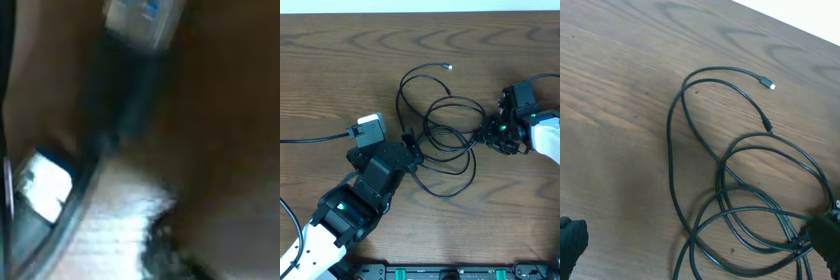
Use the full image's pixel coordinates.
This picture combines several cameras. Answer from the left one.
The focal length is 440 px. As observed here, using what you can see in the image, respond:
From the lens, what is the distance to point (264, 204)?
0.090 meters

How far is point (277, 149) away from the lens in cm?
8.5

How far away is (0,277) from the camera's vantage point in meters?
0.108

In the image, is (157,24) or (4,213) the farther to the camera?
(4,213)

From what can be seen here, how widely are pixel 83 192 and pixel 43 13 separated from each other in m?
0.040

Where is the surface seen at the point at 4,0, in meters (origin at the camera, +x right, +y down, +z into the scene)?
(-0.026, -0.028, 0.082)

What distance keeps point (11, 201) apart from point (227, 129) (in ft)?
0.163

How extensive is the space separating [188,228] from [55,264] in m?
0.037

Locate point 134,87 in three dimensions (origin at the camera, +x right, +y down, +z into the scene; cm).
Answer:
(-0.1, -1.0, 8.3)

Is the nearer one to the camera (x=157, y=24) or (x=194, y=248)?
(x=157, y=24)

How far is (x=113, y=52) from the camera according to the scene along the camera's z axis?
0.269 feet

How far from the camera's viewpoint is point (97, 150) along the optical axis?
92 millimetres

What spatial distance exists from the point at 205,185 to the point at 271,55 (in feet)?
0.091

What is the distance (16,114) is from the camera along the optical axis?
9.6cm

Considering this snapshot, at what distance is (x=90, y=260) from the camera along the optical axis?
10.8 cm

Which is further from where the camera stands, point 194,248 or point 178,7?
point 194,248

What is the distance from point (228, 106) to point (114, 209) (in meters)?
0.034

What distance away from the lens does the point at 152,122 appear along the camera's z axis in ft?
0.292

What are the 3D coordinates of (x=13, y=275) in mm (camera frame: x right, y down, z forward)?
(-32, 35, 110)

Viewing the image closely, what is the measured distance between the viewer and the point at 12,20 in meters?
0.084
